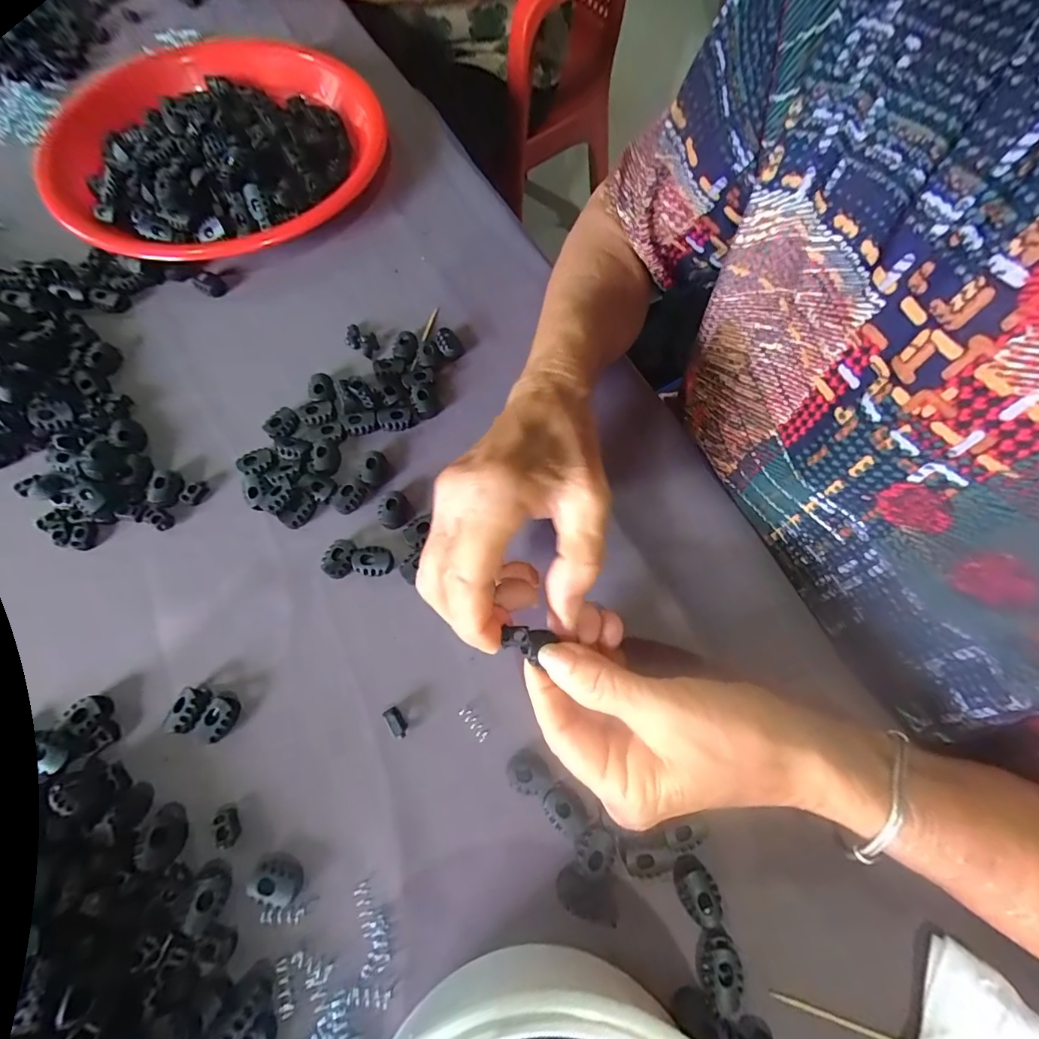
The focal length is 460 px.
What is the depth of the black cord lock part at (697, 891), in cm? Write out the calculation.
Edges: (683, 854), (713, 928)
True size ≈ 3.7 cm
Size in pixels = sqrt((713 - 683)^2 + (928 - 854)^2) = 80 px
Depth = focal length * true size / size in pixels = 460 * 3.7 / 80 = 21.3 cm
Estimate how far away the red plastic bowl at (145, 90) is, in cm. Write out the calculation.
Edges: (35, 185), (385, 116)
True size ≈ 28.7 cm
Size in pixels = sqrt((385 - 35)^2 + (185 - 116)^2) = 357 px
Depth = focal length * true size / size in pixels = 460 * 28.7 / 357 = 37.0 cm
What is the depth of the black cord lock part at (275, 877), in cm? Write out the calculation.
Edges: (248, 883), (304, 883)
True size ≈ 2.6 cm
Size in pixels = 304 - 248 = 56 px
Depth = focal length * true size / size in pixels = 460 * 2.6 / 56 = 21.4 cm
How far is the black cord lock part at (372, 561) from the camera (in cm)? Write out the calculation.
Edges: (350, 561), (395, 561)
True size ≈ 2.6 cm
Size in pixels = 395 - 350 = 45 px
Depth = focal length * true size / size in pixels = 460 * 2.6 / 45 = 26.6 cm
